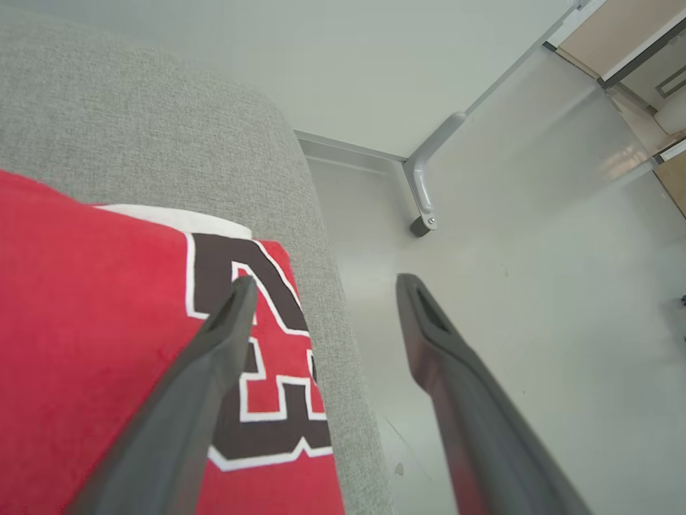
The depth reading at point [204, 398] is 6.6 cm.
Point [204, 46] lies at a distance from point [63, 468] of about 62.1 cm.
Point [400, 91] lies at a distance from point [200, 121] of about 61.4 cm.
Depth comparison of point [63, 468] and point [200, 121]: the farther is point [200, 121].
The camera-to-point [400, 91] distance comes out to 75.9 cm.
